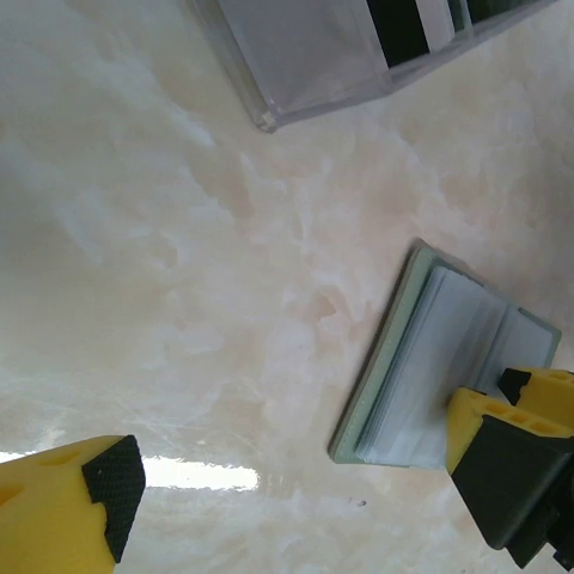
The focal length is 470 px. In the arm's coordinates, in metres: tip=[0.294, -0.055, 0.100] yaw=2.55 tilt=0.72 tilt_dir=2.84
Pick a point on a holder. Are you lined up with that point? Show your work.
Holder: pixel (422, 347)
Spot straight below the gripper: (191, 339)
Offset right in the image ≈ 0.106 m
Offset up in the image ≈ -0.027 m
Image right, in the arm's axes = (cos(yaw), sin(yaw)) = (cos(2.55), sin(2.55)) = (-0.830, 0.558)
Image up, in the arm's axes = (-sin(yaw), cos(yaw)) = (-0.558, -0.830)
Move = offset right · image right + offset up · image up = 0.106 · (-0.830, 0.558) + (-0.027) · (-0.558, -0.830) = (-0.073, 0.082) m
Target = tip + move = (0.294, -0.055) + (-0.073, 0.082) = (0.221, 0.027) m
Length of the move = √((-0.073)² + 0.082²) = 0.110 m
Lined up (within 0.02 m)? 0.110 ≥ 0.02, so no
